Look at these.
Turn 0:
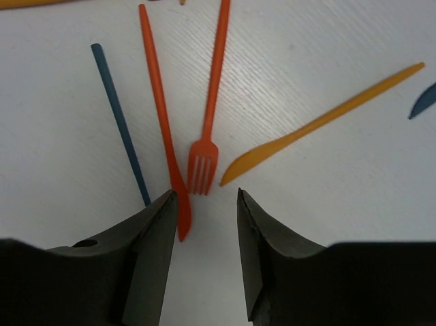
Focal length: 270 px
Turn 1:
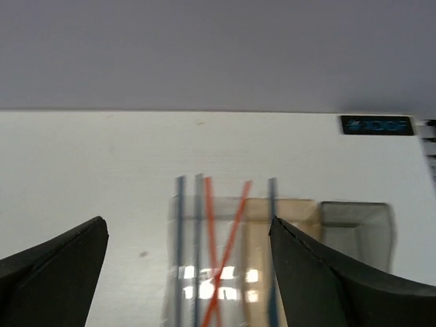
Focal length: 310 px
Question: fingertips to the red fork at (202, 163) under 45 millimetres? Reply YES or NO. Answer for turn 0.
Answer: NO

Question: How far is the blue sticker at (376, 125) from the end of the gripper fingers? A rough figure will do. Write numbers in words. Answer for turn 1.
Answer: four hundred eighteen millimetres

